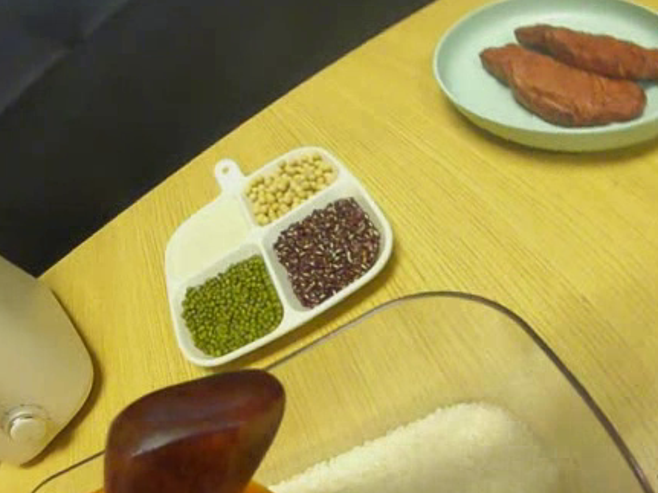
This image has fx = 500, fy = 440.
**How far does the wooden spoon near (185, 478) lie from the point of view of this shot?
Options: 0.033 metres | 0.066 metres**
0.066 metres

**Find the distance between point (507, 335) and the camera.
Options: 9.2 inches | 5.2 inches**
9.2 inches

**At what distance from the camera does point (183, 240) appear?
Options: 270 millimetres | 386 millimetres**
386 millimetres

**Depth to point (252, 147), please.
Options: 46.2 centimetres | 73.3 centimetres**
46.2 centimetres

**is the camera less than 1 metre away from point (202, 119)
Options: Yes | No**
Yes

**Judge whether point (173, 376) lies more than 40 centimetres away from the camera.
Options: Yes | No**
No

